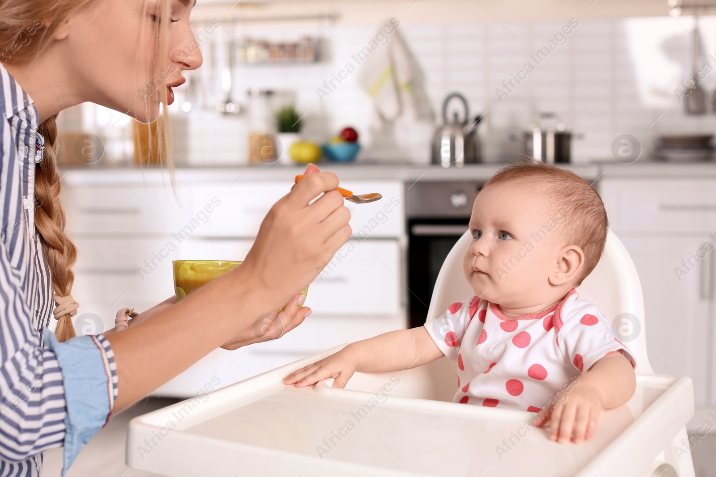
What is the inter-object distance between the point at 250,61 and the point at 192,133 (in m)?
0.45

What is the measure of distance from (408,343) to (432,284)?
1358 millimetres

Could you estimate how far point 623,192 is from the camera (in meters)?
2.17

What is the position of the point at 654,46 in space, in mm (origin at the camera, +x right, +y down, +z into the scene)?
(1283, -832, 2717)

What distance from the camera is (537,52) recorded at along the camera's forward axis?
2781 millimetres

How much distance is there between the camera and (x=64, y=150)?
2912 millimetres

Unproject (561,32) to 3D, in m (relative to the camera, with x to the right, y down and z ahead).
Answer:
(0.90, -0.91, 2.77)

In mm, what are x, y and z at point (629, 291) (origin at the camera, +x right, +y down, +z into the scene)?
(415, 81, 956)

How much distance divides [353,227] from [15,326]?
1.69 meters

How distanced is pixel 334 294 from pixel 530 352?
1462mm

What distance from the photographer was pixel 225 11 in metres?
2.97

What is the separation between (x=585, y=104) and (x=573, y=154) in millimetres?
225

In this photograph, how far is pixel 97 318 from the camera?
2447mm

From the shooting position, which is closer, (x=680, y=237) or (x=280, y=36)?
(x=680, y=237)

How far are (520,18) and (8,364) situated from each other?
2.68m

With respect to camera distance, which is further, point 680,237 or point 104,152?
point 104,152

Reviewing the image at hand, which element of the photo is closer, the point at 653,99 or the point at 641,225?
the point at 641,225

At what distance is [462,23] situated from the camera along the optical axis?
2.84 metres

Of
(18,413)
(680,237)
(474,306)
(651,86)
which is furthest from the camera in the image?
(651,86)

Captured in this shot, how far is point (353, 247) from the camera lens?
2.28 meters

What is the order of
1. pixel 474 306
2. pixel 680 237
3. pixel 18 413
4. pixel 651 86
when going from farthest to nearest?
1. pixel 651 86
2. pixel 680 237
3. pixel 474 306
4. pixel 18 413

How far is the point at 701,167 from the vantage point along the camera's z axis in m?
2.13

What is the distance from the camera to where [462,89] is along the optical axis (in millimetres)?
2865
